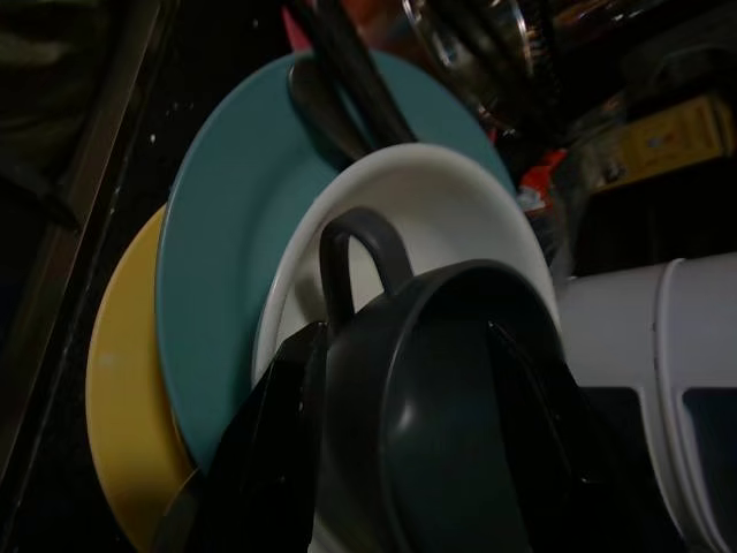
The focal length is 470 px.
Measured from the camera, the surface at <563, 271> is 39.0 centimetres away.
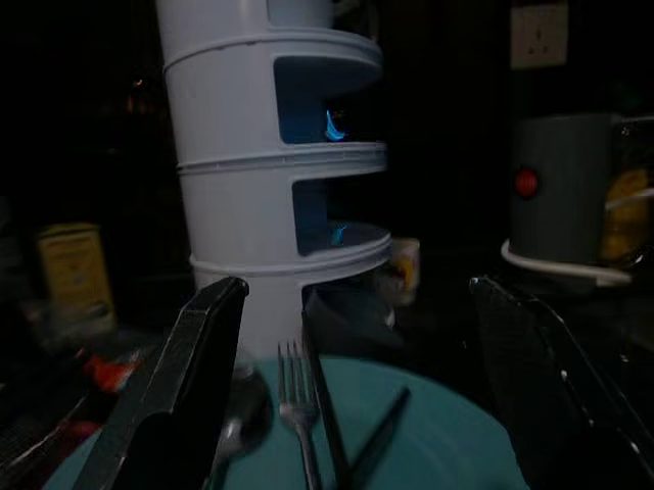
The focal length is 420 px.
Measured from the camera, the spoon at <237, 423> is 21.9 centimetres away.
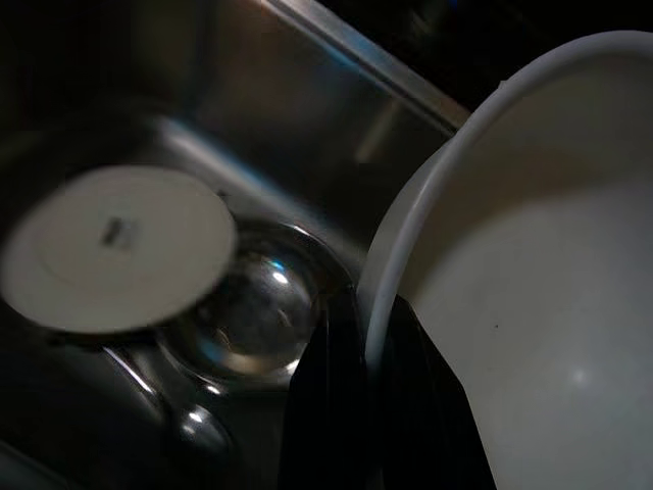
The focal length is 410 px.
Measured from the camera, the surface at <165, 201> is 39.7 centimetres away.
